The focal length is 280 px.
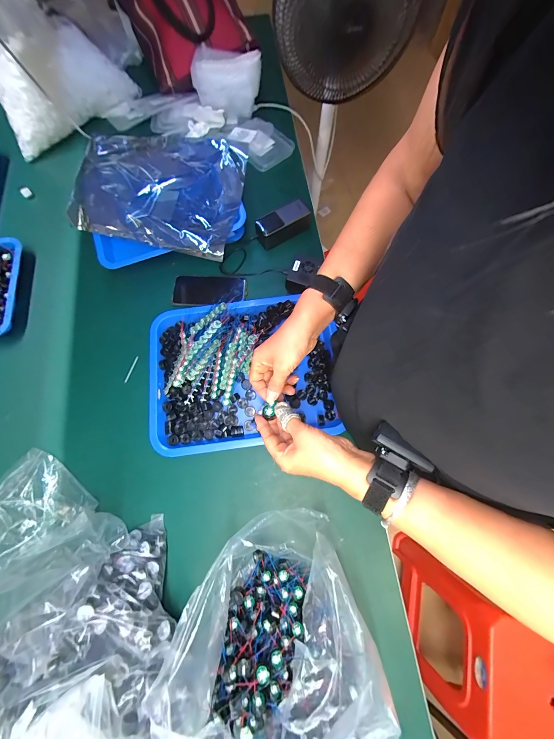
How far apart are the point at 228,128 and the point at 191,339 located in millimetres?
611

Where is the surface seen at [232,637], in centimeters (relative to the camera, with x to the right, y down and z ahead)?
(-6.4, 38.8, 40.3)

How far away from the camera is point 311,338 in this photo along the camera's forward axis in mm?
376

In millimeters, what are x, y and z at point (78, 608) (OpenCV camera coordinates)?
(-270, 325, 379)

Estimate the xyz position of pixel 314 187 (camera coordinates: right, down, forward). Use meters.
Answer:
(0.130, -0.625, 0.956)

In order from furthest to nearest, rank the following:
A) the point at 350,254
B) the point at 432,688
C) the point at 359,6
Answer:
the point at 432,688 → the point at 359,6 → the point at 350,254

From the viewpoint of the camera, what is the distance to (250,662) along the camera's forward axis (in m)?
0.362

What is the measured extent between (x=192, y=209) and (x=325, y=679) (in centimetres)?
81.2

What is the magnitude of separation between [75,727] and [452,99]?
0.708 metres

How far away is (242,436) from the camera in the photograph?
534 millimetres

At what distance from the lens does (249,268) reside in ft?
2.134

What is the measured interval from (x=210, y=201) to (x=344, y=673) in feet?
2.713

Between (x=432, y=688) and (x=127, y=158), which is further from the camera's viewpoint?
(x=432, y=688)

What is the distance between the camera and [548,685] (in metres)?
0.659

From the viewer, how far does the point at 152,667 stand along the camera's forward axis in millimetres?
376

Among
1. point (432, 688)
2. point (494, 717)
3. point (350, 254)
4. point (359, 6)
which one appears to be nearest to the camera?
point (350, 254)

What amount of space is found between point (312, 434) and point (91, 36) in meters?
1.034

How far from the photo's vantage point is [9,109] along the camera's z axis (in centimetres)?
61.8

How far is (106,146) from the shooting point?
1.795ft

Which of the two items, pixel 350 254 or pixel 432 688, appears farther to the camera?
pixel 432 688

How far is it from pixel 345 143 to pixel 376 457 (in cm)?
172.1

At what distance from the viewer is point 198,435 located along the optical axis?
1.756ft

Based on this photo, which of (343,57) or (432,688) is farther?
(432,688)
